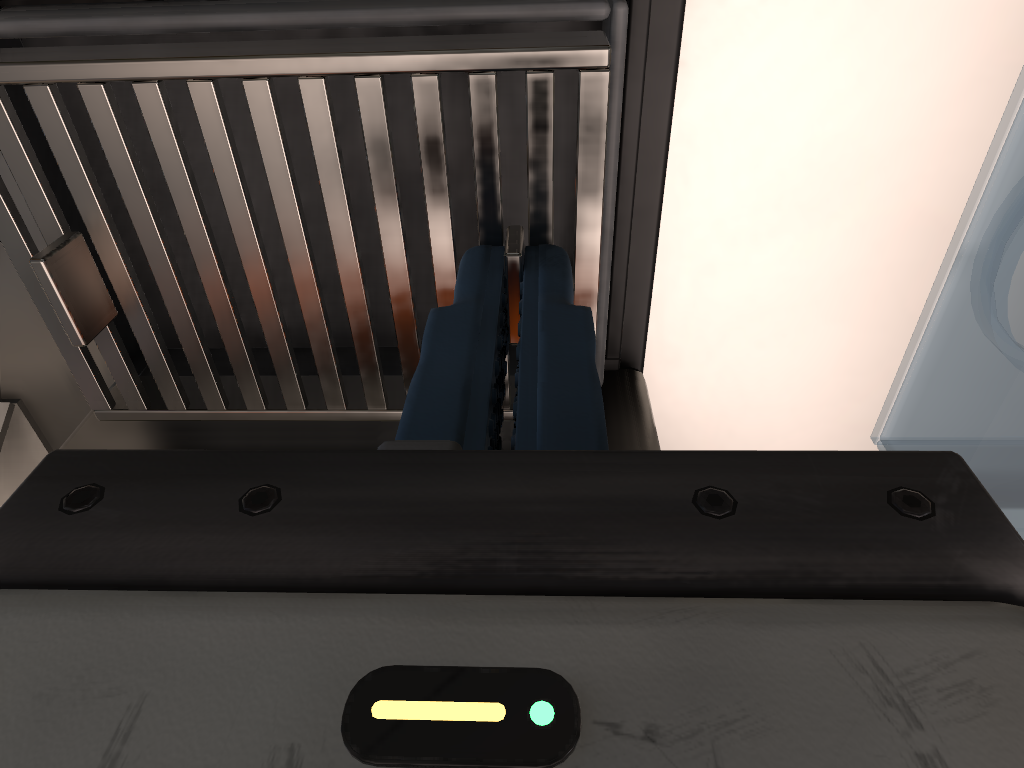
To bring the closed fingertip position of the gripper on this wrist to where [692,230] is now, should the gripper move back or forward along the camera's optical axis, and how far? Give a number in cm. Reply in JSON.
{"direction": "forward", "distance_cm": 5.8}

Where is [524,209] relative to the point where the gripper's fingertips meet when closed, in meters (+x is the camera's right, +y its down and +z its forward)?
(0.003, -0.027, 0.036)

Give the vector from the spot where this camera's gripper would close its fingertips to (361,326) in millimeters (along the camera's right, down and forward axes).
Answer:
(-41, 10, 12)

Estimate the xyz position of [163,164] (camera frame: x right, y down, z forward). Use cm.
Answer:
(-7.9, -5.0, 15.0)

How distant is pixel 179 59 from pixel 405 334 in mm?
78

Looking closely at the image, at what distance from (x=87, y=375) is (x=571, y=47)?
0.520 feet

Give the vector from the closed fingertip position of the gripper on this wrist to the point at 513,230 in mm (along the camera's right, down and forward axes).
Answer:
(-1, -10, -10)

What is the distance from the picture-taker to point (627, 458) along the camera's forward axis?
0.077 m

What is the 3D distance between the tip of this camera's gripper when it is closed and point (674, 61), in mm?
76

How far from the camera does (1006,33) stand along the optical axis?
181 millimetres

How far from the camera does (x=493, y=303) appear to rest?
13.4 cm

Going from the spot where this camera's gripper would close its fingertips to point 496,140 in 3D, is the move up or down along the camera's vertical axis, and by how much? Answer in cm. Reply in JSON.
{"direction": "up", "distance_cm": 2.8}

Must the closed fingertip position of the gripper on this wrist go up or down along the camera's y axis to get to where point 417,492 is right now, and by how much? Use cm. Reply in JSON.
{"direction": "down", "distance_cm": 3.7}

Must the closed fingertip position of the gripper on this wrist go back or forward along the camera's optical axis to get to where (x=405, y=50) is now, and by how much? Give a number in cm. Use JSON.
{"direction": "back", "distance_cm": 2.8}

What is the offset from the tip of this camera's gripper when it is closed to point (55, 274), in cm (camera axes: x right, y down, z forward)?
(-10.7, 0.0, -1.0)

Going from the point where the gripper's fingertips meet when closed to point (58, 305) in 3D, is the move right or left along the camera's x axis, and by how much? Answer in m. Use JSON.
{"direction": "left", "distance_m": 0.108}

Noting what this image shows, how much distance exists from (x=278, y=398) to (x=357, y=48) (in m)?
0.103

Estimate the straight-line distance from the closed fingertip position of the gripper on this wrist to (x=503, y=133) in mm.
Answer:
51

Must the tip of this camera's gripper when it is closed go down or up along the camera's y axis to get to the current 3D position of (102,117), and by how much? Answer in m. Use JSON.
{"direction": "up", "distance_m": 0.033}

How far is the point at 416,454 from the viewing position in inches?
3.11
